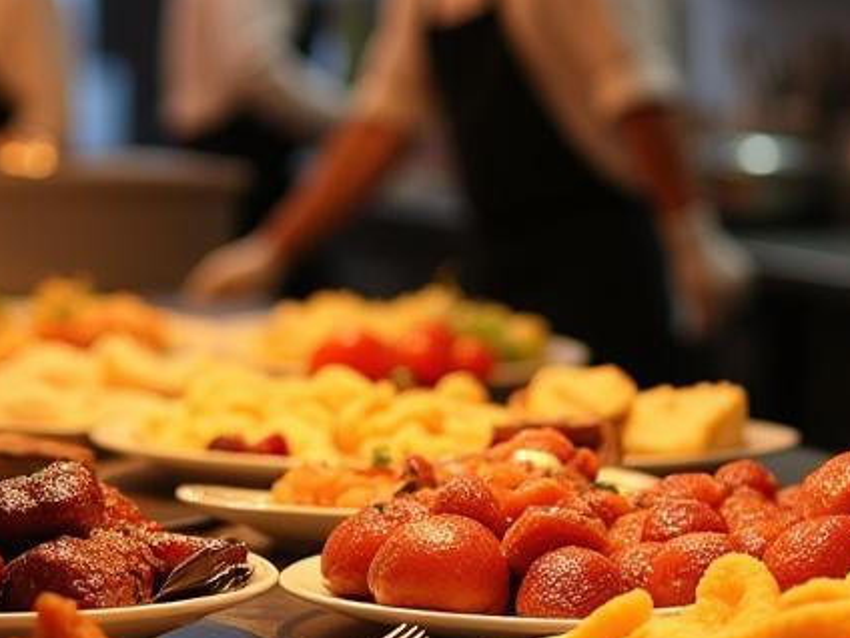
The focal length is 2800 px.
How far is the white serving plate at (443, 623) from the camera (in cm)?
179.2
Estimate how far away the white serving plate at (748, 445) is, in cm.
252.9
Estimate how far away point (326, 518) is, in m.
2.148
